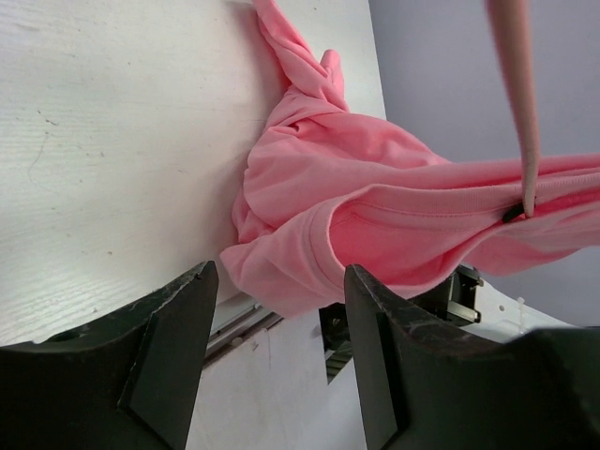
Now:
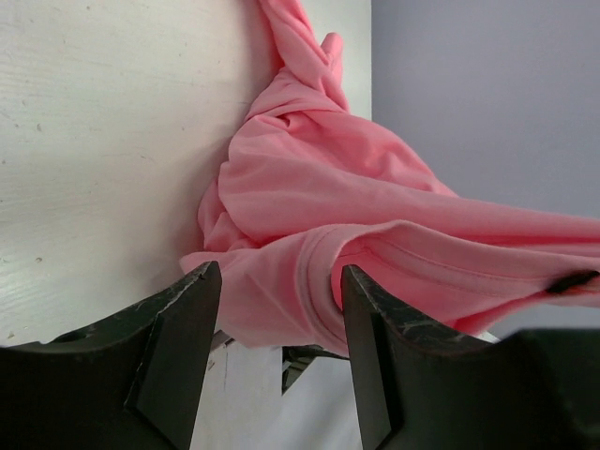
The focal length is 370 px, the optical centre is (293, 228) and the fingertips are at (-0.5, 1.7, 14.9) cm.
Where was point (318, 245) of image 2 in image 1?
[314, 217]
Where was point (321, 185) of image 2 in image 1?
[318, 171]
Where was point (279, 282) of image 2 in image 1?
[288, 256]
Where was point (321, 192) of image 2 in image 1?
[318, 177]
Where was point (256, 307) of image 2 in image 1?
[276, 280]
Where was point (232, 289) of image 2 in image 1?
[256, 269]
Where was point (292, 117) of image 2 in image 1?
[301, 124]
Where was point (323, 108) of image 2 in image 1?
[325, 111]
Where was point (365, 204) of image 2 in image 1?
[353, 180]
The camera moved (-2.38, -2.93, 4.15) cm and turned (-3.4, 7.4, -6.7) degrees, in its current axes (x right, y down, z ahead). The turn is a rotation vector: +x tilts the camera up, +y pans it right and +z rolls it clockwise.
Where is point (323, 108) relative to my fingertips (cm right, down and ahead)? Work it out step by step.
Match in image 1: (325, 111)
Lens distortion: small
Without the rotation = (325, 111) rotated by (3.4, -7.4, 6.7) degrees = (292, 89)
Disparity in x = 292 - 323 = -31 px
Pixels from centre = 292 - 293 = -1 px
Depth = (focal length · move right - pixels from centre · move ahead) / disparity = (370 · (-2.38) - (-1) · 4.15) / (-31) = (-880.6 - (-4.15)) / (-31) = -876.45 / (-31) = 28.3 cm
Right of the camera ≈ 2.4 cm
Down from the camera ≈ -9.3 cm
Offset = (right, down, depth) - fingertips = (2.4, -9.3, 28.3) - (-0.5, 1.7, 14.9) = (2.9, -11.0, 13.4) cm
Would closing now pinch that exact spot? no
